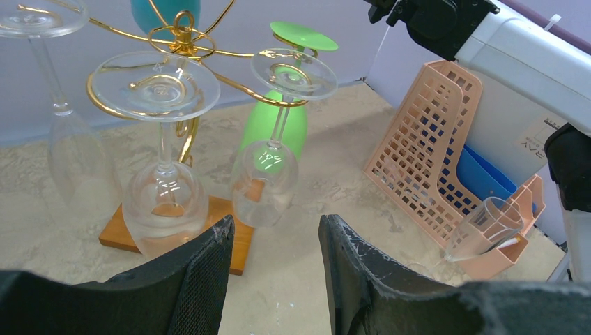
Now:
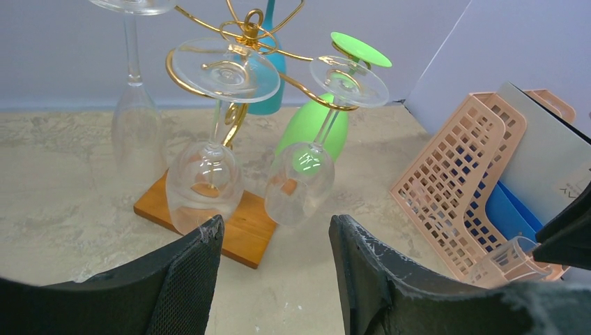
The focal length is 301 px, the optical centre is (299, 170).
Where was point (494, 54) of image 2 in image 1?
hidden
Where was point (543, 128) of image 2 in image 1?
[498, 87]
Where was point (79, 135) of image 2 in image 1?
[25, 170]
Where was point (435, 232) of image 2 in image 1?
[413, 205]
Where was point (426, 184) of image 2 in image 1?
[397, 159]
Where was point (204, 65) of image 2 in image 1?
[132, 85]
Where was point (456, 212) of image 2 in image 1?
[430, 182]
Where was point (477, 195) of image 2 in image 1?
[446, 162]
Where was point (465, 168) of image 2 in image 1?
[431, 138]
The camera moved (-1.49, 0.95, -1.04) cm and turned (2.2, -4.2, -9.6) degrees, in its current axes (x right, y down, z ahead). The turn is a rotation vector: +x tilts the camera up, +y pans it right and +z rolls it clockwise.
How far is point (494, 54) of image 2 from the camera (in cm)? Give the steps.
Same point in image 1: hidden, so can't triangulate
Estimated depth: about 79.4 cm
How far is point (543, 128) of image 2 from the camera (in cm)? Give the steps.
Same point in image 1: (498, 87)
Lens distortion: small
With the camera's turn undone = (498, 87) rotated by (-2.2, 4.2, 9.6) degrees = (540, 133)
Disparity in y = 133 - 128 = 5 px, too small to triangulate
Estimated depth: about 48.4 cm
